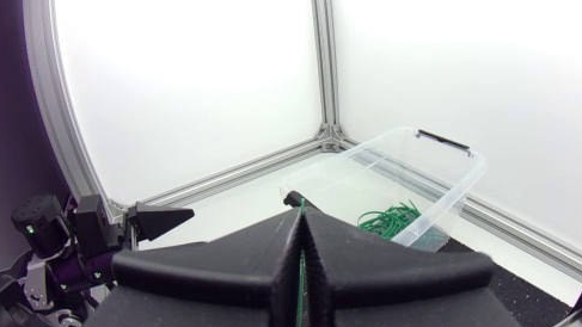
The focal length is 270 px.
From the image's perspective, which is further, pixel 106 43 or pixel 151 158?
pixel 151 158

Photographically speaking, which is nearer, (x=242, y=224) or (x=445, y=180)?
(x=445, y=180)

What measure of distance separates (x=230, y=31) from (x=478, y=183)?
686mm

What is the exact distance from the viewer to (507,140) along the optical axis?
394 millimetres

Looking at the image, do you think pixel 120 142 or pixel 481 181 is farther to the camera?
pixel 120 142

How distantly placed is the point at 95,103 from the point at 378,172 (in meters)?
0.64

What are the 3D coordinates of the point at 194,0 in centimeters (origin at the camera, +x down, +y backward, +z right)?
(-38.5, -53.8, -24.0)

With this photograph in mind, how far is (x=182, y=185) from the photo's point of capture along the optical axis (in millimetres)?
698

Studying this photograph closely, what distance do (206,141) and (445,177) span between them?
571mm

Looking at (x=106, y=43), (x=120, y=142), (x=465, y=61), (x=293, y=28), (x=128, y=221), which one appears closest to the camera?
(x=128, y=221)

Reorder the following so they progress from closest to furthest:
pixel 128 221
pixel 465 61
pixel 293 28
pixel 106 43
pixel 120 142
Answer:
pixel 128 221
pixel 465 61
pixel 106 43
pixel 120 142
pixel 293 28

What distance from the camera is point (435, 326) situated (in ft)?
0.11

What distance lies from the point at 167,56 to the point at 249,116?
0.897ft

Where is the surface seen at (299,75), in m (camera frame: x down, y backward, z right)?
(-0.253, -0.756, 0.023)

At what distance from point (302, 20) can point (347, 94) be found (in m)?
0.25

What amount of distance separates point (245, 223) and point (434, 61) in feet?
1.78

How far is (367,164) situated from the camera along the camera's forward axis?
0.46 meters

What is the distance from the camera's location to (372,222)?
0.48m

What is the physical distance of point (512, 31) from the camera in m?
0.30

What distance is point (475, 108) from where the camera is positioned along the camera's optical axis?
43.7 centimetres

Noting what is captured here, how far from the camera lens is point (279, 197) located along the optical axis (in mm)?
671

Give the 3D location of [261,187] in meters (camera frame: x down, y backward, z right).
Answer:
(0.066, -0.721, -0.080)

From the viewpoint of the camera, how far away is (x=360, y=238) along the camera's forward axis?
6.7 cm
